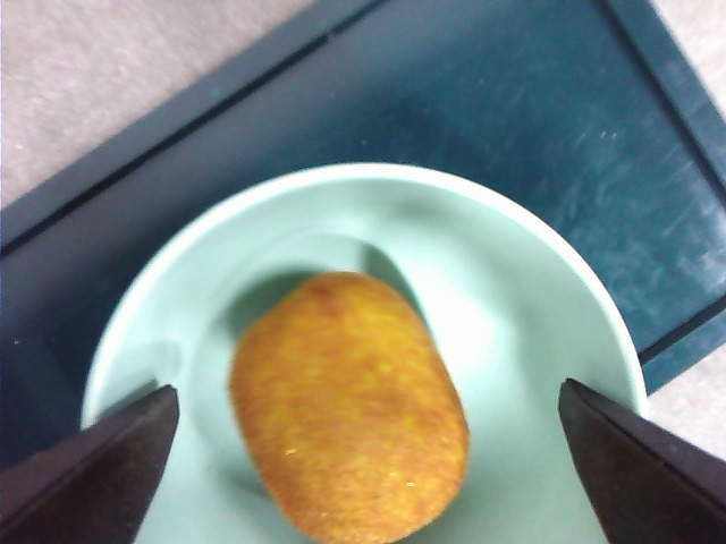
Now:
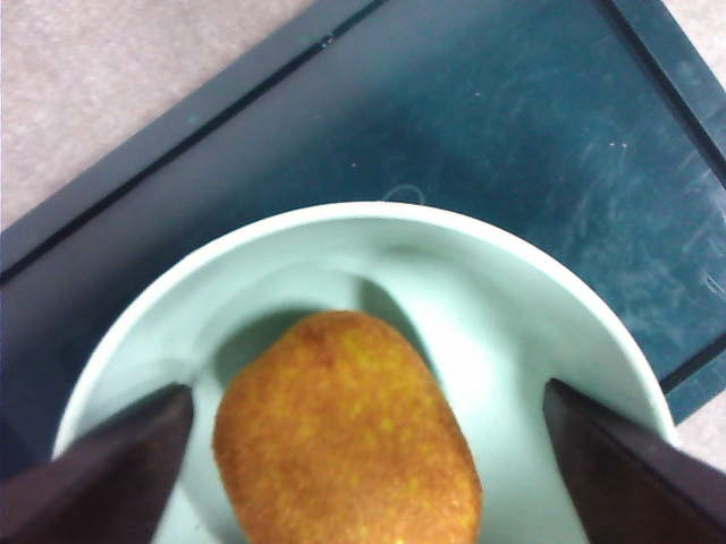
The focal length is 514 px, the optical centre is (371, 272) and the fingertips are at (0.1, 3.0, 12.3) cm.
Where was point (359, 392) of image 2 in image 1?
[361, 339]
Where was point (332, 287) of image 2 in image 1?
[338, 250]
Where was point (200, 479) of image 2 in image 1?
[213, 421]
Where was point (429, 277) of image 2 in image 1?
[430, 242]
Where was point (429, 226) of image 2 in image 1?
[429, 188]
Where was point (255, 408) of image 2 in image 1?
[268, 351]
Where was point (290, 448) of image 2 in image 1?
[299, 386]
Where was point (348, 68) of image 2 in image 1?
[365, 52]
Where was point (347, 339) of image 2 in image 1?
[350, 293]
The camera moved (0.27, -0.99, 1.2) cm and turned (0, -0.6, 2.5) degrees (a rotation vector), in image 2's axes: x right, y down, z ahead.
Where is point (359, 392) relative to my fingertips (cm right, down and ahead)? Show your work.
In image 1: (361, 339)
Lens distortion: small
With the camera's turn undone = (361, 339) rotated by (0, 0.6, -2.5) degrees = (369, 339)
Disparity in y = 339 − 392 = -53 px
Pixels from centre = 339 − 272 = 67 px
Depth = (focal length × move down − pixels from centre × move ahead) / disparity = (514 × (-0.99) − 67 × 1.2) / (-53) = (-508.86 − 80.4) / (-53) = -589.26 / (-53) = 11.1 cm
Right of the camera = (x − centre x) × depth / focal length = (359 − 371) × 11.1 / 514 = -0.3 cm
Down from the camera = (y − centre y) × depth / focal length = (392 − 272) × 11.1 / 514 = 2.6 cm
Offset = (right, down, depth) − fingertips = (-0.3, 2.6, 11.1) − (0.1, 3.0, 12.3) = (-0.4, -0.4, -1.2) cm
Between the fingers? yes
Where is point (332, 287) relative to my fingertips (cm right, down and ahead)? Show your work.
In image 1: (338, 250)
Lens distortion: small
With the camera's turn undone = (338, 250) rotated by (0, 0.6, -2.5) degrees = (342, 251)
Disparity in y = 251 − 287 = -36 px
Pixels from centre = 251 − 272 = -21 px
Depth = (focal length × move down − pixels from centre × move ahead) / disparity = (514 × (-0.99) − (-21) × 1.2) / (-36) = (-508.86 − (-25.2)) / (-36) = -483.66 / (-36) = 13.4 cm
Right of the camera = (x − centre x) × depth / focal length = (332 − 371) × 13.4 / 514 = -1.0 cm
Down from the camera = (y − centre y) × depth / focal length = (287 − 272) × 13.4 / 514 = 0.4 cm
Offset = (right, down, depth) − fingertips = (-1.0, 0.4, 13.4) − (0.1, 3.0, 12.3) = (-1.1, -2.6, 1.1) cm
Between the fingers? no
